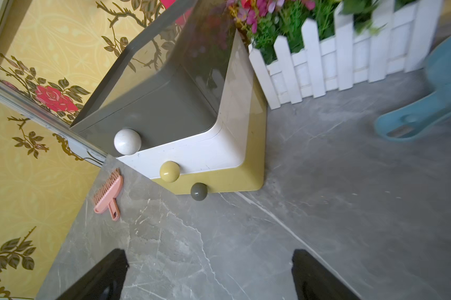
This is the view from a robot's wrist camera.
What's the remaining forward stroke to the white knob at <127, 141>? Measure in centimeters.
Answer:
12.1
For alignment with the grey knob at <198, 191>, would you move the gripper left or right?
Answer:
left
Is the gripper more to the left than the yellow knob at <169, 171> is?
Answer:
No.
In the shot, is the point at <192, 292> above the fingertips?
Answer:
No.
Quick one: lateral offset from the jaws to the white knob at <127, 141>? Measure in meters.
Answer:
left: 0.088
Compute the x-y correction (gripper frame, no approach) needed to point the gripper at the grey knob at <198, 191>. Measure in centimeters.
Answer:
left: 1.3; down: 8.9
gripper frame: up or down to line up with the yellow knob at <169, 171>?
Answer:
down
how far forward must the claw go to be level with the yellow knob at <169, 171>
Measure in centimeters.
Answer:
14.9
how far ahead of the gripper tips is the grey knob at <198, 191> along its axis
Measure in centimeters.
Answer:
17.3
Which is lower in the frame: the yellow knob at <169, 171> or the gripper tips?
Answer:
The gripper tips.
